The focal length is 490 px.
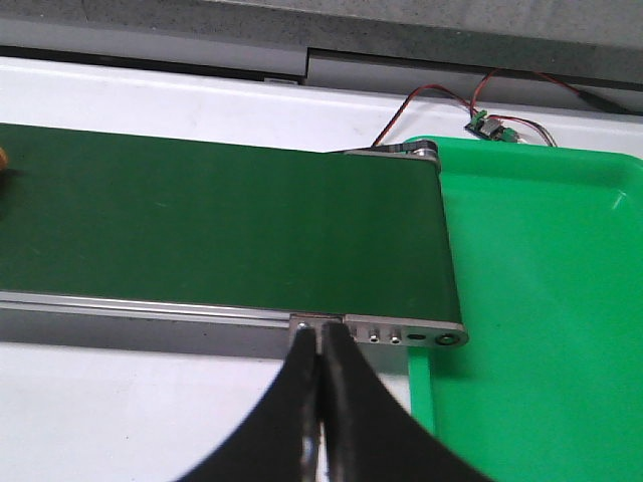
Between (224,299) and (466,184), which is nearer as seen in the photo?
(224,299)

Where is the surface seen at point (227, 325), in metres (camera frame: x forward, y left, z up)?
(0.318, 0.058, -0.062)

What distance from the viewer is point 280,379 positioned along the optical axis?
0.09 meters

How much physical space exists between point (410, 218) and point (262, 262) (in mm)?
114

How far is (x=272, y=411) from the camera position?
0.253ft

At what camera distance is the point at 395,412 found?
77mm

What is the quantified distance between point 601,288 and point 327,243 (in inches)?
9.56

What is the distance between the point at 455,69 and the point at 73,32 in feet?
1.35

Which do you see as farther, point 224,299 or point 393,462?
point 224,299

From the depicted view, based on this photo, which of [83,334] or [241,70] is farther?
[241,70]

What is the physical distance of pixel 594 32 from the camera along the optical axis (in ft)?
1.66

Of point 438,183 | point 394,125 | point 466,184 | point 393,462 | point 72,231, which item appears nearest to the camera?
point 393,462

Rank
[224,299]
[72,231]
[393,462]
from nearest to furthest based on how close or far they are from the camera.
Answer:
[393,462] → [224,299] → [72,231]

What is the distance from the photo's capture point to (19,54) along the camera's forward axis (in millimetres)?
554

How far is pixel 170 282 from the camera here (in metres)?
0.31

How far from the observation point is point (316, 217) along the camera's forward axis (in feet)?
1.17

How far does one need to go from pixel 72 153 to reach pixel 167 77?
0.21 meters

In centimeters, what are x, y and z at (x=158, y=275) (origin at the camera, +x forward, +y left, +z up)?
(31.6, 10.2, -2.9)

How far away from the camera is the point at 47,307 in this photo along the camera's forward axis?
1.003 ft

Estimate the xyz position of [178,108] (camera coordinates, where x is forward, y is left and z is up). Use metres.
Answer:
(0.519, 0.146, 0.126)

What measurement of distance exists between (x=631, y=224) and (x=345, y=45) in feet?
1.07

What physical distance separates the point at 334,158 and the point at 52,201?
207 millimetres

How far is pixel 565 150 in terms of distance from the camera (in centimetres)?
48.1
